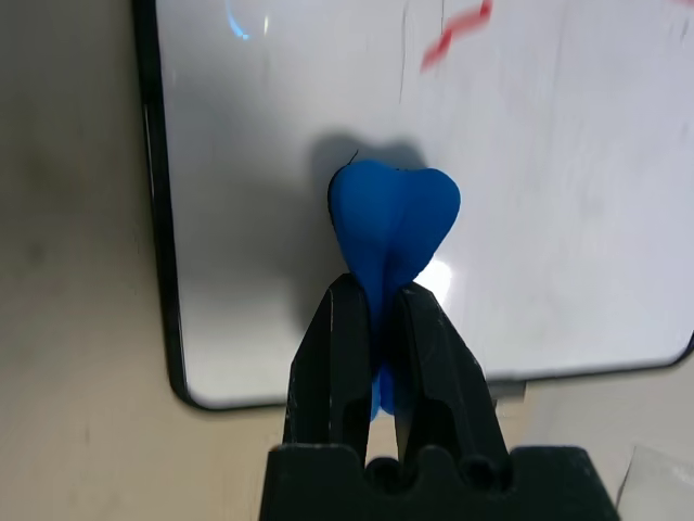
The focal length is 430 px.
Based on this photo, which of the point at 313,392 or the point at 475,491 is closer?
the point at 475,491

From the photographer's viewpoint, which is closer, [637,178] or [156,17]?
[156,17]

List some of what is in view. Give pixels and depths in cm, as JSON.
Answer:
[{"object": "blue eraser", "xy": [394, 224], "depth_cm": 11.1}]

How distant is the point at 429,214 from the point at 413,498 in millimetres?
72

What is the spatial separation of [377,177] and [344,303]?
0.034 meters

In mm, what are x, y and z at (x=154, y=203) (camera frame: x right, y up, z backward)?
(-48, 15, -110)

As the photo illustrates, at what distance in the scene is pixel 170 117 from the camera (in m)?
0.105

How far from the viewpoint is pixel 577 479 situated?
6.0cm

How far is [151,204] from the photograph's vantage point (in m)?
0.110

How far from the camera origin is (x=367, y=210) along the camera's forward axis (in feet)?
0.361

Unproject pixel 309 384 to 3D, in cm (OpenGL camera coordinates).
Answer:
(-0.6, -2.4, -8.1)

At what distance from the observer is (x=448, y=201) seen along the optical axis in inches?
4.47

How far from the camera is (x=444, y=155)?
12.3 cm

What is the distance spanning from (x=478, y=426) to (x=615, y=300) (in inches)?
4.52

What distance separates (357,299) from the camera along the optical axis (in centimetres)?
10.5

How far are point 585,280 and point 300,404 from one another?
0.120 meters

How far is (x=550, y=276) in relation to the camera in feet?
0.476

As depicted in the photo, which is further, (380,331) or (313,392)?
(380,331)
